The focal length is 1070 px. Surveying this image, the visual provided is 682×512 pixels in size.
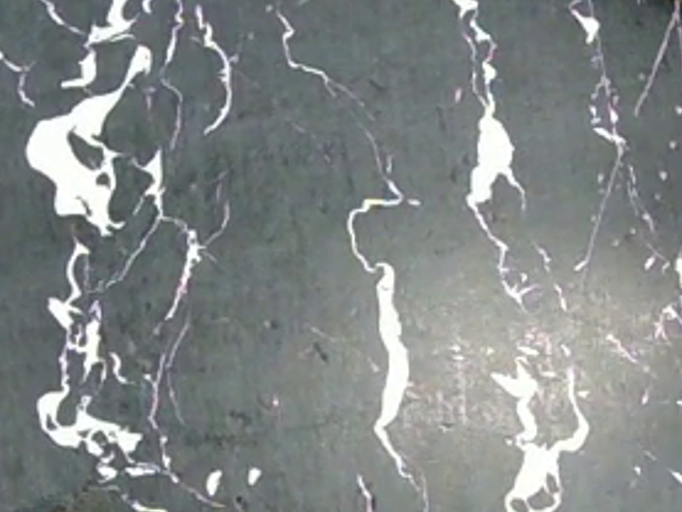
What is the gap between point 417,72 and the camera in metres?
0.337

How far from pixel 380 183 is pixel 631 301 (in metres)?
0.084

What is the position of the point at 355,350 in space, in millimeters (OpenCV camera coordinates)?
(5, 29, 318)

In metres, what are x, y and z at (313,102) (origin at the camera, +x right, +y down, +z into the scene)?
(-0.007, -0.046, 0.336)

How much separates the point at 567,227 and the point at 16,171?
6.57 inches

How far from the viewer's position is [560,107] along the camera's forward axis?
33.3 centimetres

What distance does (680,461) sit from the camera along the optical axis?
1.005ft

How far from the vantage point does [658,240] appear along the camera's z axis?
1.056ft

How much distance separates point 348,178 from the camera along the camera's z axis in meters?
0.330

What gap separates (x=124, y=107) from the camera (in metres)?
0.338

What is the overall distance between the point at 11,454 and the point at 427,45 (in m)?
0.175

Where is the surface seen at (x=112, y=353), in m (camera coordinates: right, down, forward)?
(-0.067, 0.029, 0.321)

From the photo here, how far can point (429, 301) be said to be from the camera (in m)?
0.320

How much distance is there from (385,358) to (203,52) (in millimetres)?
109

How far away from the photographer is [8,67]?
1.121 feet

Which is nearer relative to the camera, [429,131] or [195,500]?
[195,500]

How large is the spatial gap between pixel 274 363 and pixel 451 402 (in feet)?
0.177

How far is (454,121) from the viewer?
33.3 centimetres

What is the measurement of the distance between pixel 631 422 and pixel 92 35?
0.661ft
